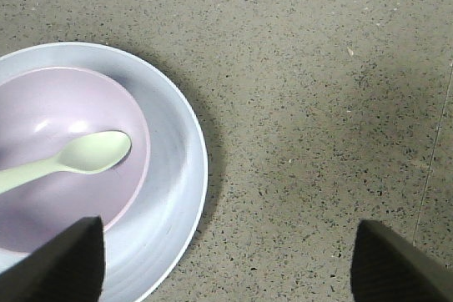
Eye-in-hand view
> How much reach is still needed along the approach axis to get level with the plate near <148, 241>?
6.5 inches
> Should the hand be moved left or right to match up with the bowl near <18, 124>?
Left
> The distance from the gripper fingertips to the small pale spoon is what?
8.9 inches
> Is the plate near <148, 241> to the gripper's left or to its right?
Left
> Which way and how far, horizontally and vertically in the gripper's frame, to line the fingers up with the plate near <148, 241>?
Left 2.4 inches, down 4.3 inches
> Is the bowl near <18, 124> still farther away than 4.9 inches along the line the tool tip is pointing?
Yes
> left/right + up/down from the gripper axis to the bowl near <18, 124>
Left 6.6 inches, down 1.3 inches
